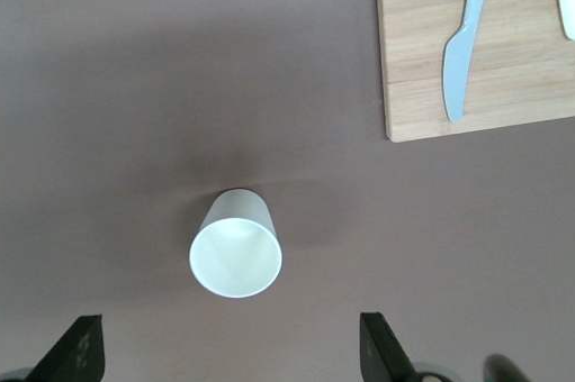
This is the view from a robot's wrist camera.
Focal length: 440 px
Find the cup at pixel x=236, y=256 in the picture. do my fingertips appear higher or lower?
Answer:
lower
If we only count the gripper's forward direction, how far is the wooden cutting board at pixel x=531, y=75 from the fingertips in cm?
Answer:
22.5 centimetres
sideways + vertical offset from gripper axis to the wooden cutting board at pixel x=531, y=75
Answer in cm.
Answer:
right: 25.0 centimetres; up: 11.0 centimetres
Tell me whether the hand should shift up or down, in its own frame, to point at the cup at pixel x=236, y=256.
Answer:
down
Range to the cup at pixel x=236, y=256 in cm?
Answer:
40.4 centimetres
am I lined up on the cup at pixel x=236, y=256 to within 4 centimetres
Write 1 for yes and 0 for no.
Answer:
0
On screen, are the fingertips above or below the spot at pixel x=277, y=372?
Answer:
above
